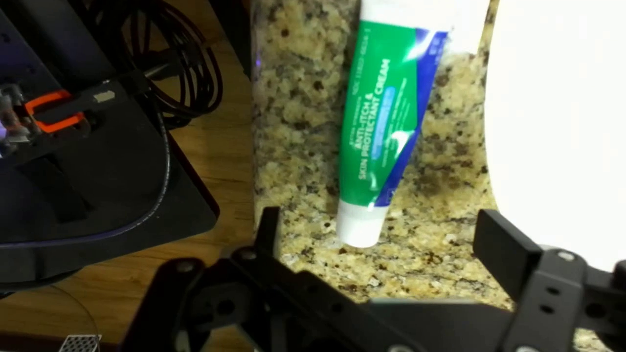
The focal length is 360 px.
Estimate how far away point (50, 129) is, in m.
0.29
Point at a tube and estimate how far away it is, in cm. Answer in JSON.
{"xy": [405, 25], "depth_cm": 14.0}
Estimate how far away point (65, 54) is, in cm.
27.5
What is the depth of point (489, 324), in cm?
8.8
